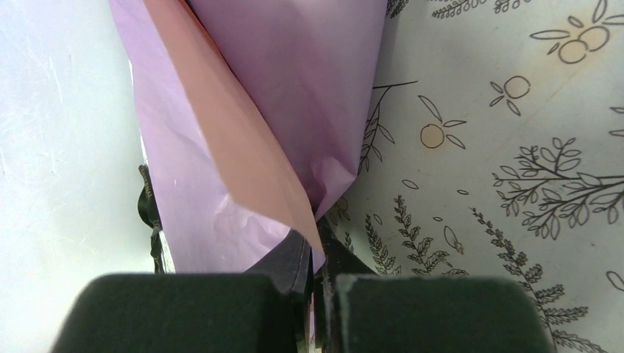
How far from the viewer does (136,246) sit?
2.372 ft

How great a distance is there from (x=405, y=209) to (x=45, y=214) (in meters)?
0.736

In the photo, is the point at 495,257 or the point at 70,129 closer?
the point at 495,257

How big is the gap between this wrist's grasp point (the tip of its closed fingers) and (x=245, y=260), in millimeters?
86

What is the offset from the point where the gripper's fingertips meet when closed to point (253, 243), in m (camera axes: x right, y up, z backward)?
(-0.039, -0.022, -0.055)

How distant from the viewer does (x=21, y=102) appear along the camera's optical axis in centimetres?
53.8

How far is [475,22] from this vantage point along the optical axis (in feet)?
0.281

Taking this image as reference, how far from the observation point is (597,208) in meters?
0.071

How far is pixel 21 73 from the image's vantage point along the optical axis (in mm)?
529

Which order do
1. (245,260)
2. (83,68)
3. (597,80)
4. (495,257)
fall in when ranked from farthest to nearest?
(83,68) → (245,260) → (495,257) → (597,80)

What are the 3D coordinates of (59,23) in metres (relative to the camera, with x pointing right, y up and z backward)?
(-0.436, 0.267, -0.538)

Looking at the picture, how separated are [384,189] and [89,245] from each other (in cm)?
75.0

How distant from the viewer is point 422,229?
11.2 cm

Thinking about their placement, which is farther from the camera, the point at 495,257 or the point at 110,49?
the point at 110,49

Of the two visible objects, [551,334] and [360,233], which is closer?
[551,334]

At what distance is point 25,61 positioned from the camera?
52.7 cm

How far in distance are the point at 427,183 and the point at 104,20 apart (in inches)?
27.20

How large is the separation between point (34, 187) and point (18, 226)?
0.078m

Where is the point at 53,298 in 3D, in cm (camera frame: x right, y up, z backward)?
(-54.2, -24.6, -65.2)

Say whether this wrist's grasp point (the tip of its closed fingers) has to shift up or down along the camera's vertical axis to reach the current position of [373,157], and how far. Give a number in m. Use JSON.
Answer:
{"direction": "up", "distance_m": 0.027}

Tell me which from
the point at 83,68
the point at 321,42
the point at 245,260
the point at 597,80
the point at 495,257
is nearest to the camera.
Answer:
the point at 597,80

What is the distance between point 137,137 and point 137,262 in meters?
0.296

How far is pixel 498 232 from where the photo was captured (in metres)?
0.090

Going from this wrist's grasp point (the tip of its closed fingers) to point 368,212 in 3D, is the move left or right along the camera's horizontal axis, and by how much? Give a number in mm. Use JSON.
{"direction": "right", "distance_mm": 23}

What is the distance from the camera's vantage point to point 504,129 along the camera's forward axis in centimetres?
8.4

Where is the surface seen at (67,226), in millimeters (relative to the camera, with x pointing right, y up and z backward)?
(-496, -92, -630)

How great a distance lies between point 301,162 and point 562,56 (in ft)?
0.327
